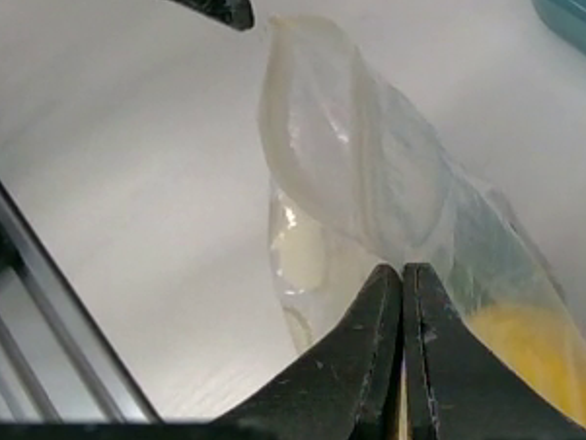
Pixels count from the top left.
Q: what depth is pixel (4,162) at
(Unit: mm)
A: It's roughly 596 mm from the lens.
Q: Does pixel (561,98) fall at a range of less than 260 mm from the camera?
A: No
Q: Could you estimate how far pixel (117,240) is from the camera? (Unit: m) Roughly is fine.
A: Depth: 0.53 m.
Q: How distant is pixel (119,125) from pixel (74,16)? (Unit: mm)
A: Estimated: 136 mm.
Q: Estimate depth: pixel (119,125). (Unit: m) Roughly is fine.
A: 0.58 m or so.
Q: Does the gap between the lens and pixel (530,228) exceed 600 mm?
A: No
